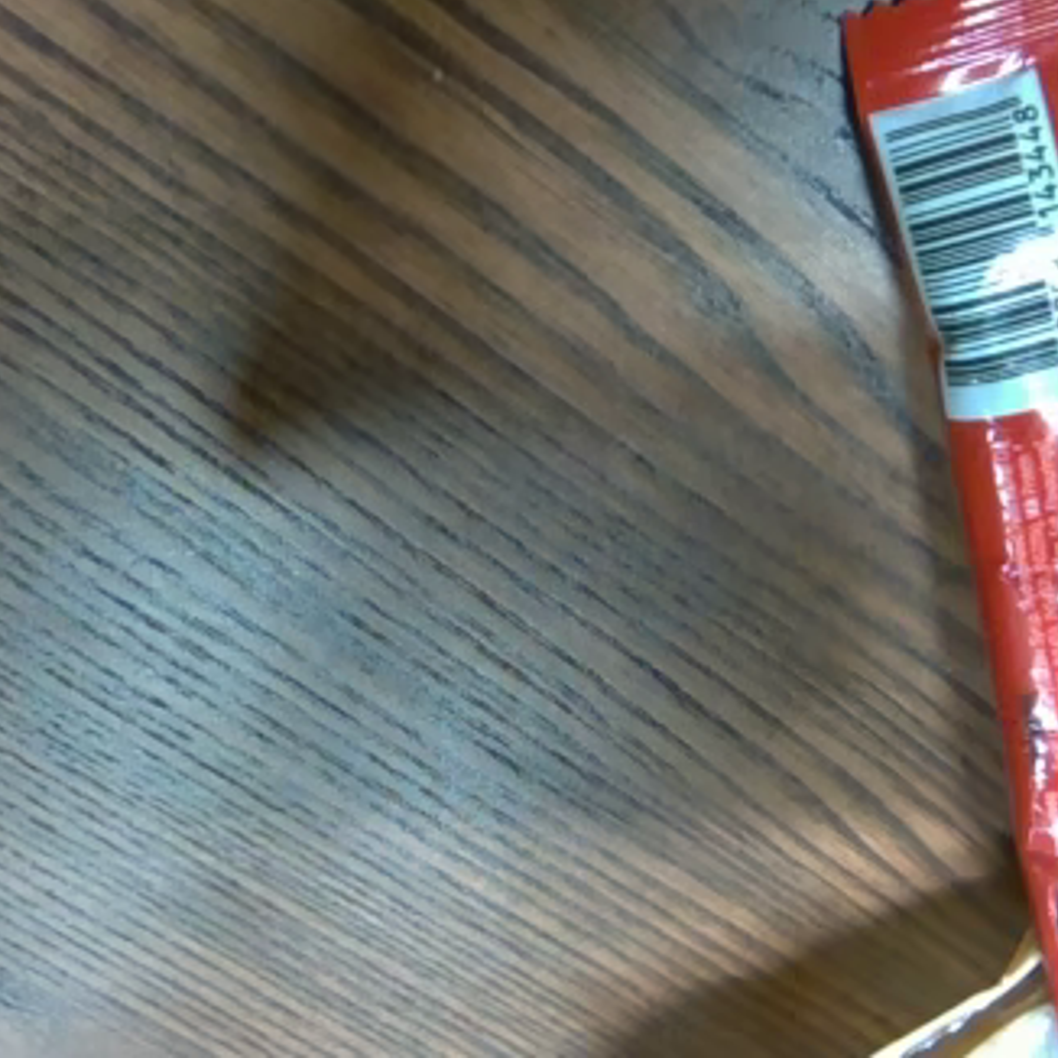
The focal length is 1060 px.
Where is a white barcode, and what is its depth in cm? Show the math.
Position in the image: (971, 160)
Edges: (952, 97), (1035, 407)
Apparent size = √((1035 − 952)² + (407 − 97)²) = 321 px
Real size ≈ 3.2 cm
Depth = focal length × real size / apparent size = 1060 × 3.2 / 321 = 10.6 cm
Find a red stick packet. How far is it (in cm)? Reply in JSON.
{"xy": [1043, 79], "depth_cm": 10.0}
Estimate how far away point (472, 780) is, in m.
0.142
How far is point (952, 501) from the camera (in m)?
0.122
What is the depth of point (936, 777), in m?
0.136
